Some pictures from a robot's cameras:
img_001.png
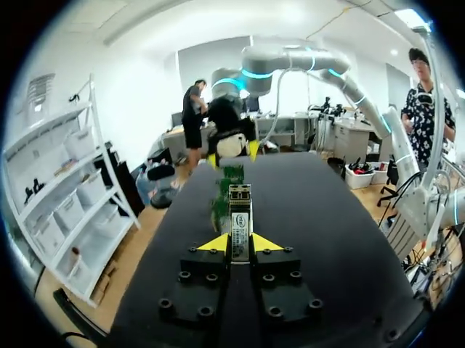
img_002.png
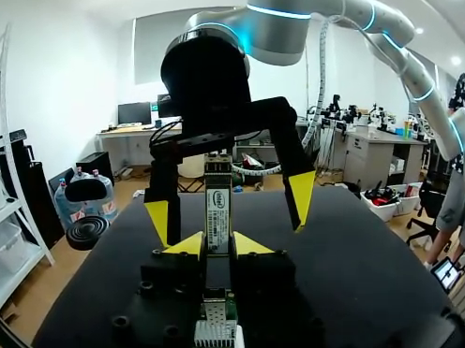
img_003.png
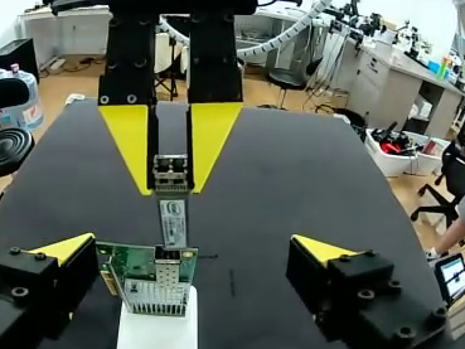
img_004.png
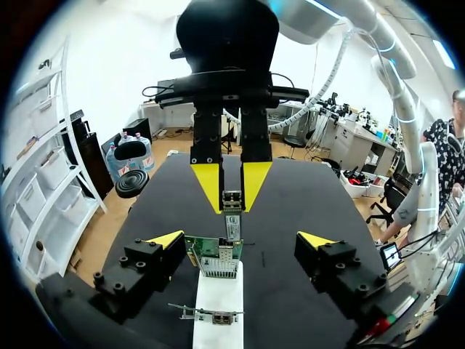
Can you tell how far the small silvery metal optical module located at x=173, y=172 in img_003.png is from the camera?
roughly 11 cm
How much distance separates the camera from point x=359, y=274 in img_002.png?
roughly 27 cm
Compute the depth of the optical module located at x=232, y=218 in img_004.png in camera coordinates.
roughly 14 cm
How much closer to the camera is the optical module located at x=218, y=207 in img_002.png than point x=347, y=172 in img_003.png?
37 cm
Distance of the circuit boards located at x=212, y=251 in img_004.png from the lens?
roughly 17 cm
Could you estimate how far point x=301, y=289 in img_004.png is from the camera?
roughly 22 cm
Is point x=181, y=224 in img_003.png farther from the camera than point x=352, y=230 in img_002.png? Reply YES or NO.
NO
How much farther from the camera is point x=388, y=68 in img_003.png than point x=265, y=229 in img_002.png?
105 cm
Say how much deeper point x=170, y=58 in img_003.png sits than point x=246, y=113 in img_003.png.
roughly 100 cm
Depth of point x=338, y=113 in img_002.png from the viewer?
roughly 168 cm
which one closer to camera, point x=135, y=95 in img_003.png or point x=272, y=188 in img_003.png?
point x=135, y=95 in img_003.png
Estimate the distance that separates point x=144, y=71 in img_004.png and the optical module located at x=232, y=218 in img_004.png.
roughly 310 cm
